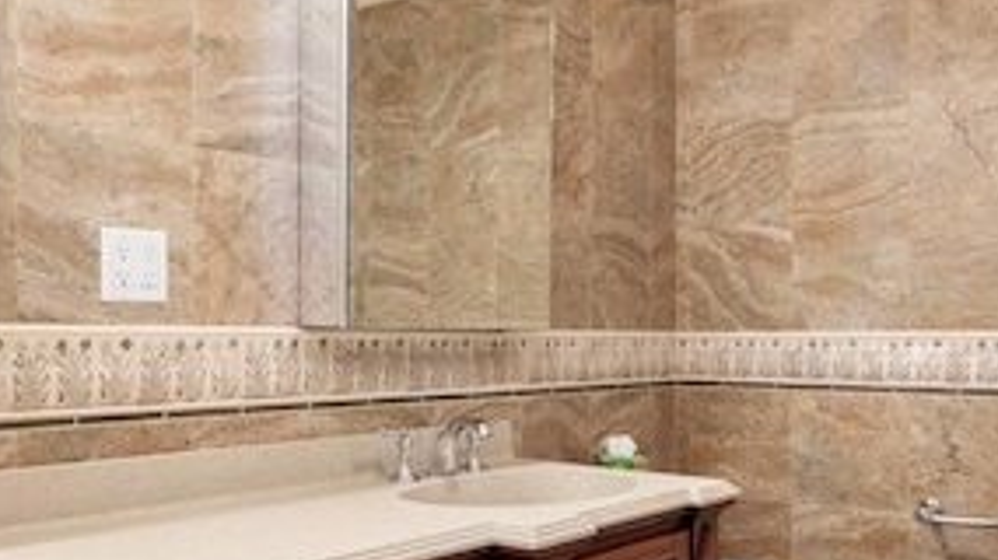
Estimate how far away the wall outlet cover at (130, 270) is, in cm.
165.2
